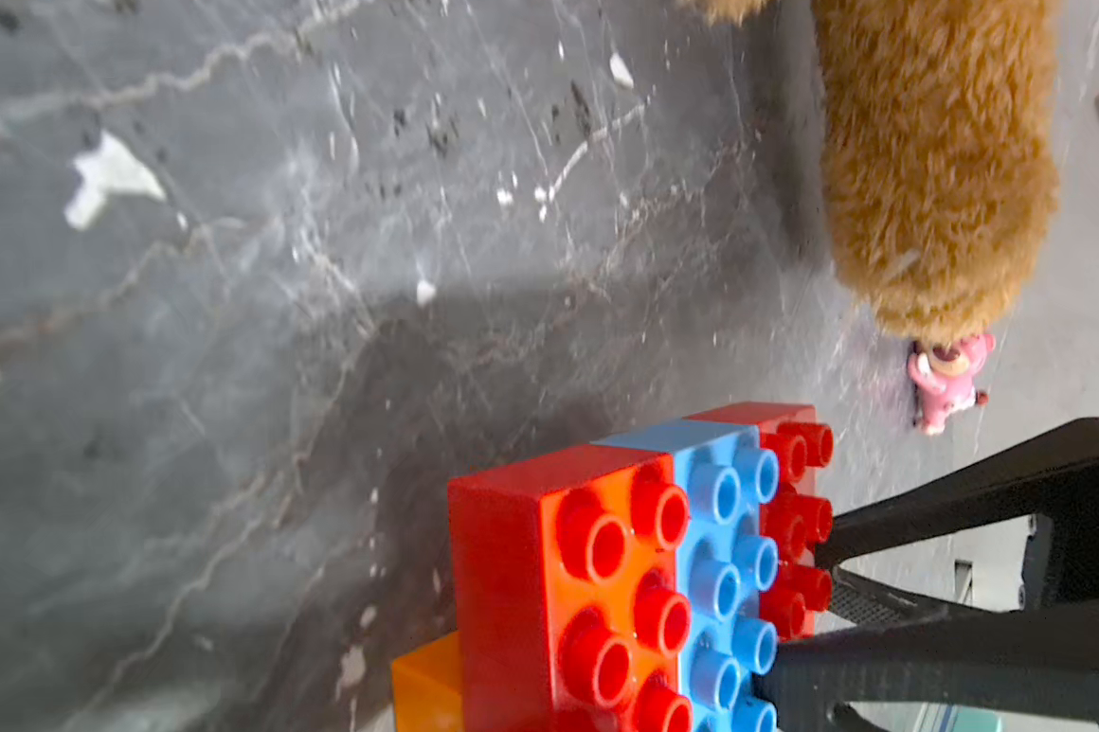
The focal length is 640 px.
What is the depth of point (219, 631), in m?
0.087
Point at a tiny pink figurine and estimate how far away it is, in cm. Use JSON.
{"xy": [944, 366], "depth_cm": 36.9}
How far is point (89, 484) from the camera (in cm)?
7.5
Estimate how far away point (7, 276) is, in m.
0.069
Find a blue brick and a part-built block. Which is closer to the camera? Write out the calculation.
Blue brick: pixel (723, 465), depth ≈ 11.8 cm
Part-built block: pixel (571, 524), depth ≈ 8.6 cm
Compare the depths: 8.6 < 11.8
Answer: part-built block
